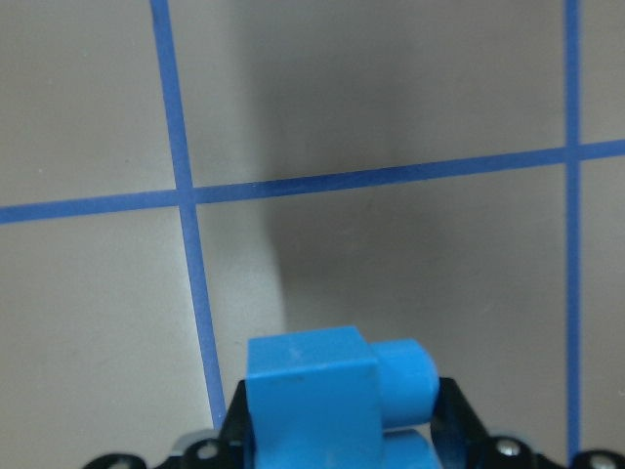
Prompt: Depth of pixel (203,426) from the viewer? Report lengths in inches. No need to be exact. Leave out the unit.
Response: 12

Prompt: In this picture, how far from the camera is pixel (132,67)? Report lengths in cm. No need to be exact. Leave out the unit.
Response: 26

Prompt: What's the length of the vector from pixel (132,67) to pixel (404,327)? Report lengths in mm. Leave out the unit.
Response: 229

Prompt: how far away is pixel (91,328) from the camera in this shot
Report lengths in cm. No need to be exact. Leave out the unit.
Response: 28

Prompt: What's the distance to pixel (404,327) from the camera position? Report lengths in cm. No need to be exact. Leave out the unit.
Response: 30

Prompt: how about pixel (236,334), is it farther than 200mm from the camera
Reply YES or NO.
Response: YES

